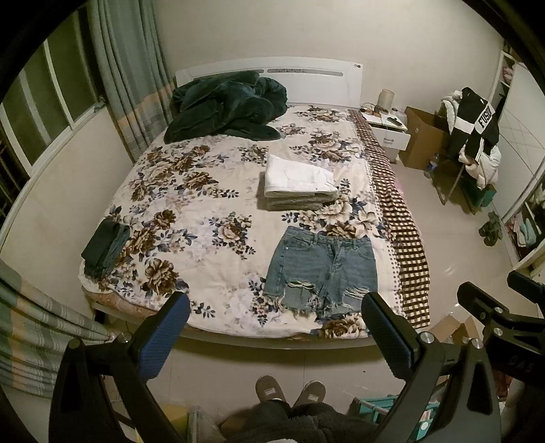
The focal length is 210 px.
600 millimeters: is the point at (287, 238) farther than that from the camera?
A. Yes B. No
A. Yes
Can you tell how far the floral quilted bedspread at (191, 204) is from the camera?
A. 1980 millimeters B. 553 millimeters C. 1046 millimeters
C. 1046 millimeters
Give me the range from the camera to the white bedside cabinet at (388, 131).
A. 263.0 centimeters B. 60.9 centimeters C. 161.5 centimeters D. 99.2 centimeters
C. 161.5 centimeters
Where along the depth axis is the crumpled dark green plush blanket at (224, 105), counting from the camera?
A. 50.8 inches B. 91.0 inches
A. 50.8 inches
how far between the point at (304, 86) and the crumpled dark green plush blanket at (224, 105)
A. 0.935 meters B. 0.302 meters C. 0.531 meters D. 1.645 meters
A. 0.935 meters
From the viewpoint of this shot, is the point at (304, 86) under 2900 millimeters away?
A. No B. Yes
B. Yes
